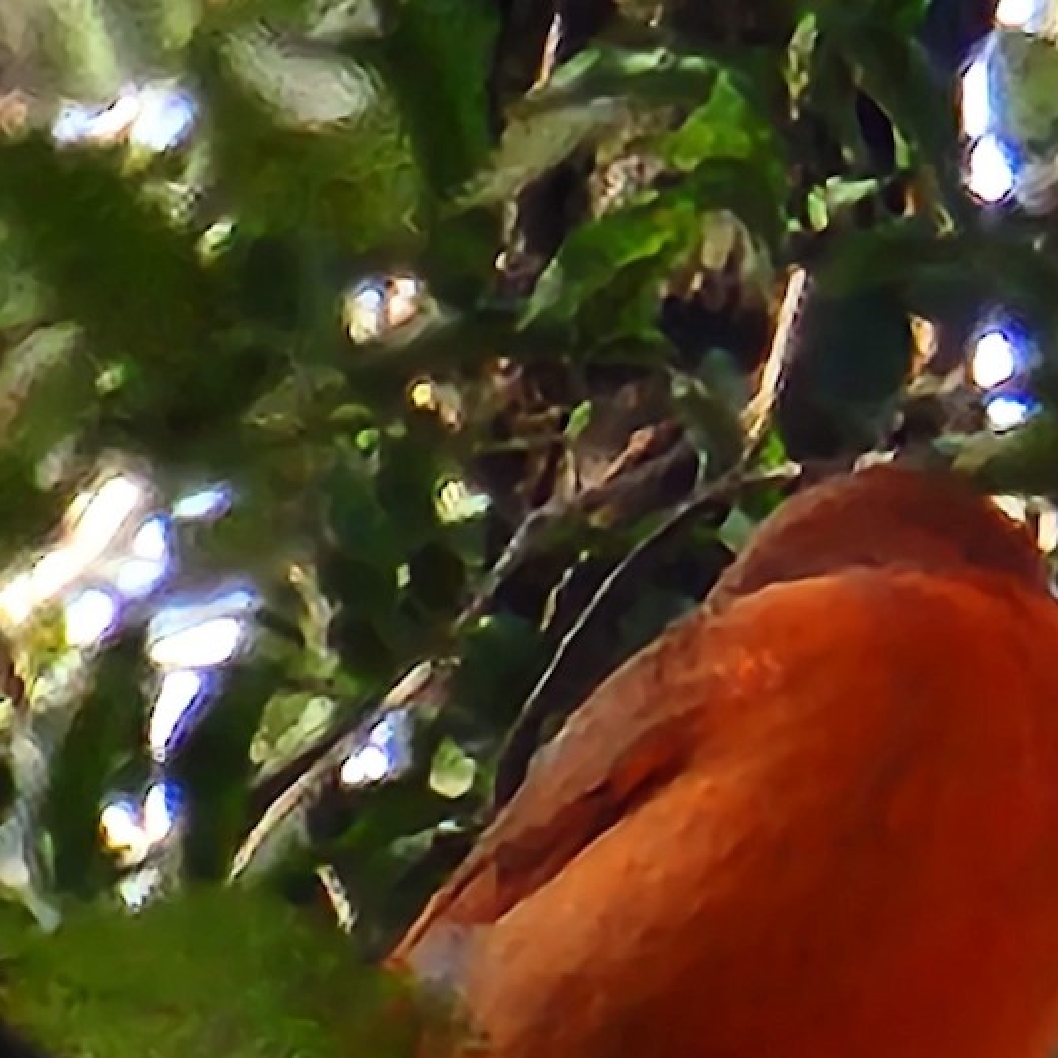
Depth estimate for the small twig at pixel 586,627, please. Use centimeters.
69.5
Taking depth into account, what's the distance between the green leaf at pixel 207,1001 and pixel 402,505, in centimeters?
18.2
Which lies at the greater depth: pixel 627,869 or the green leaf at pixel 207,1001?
pixel 627,869
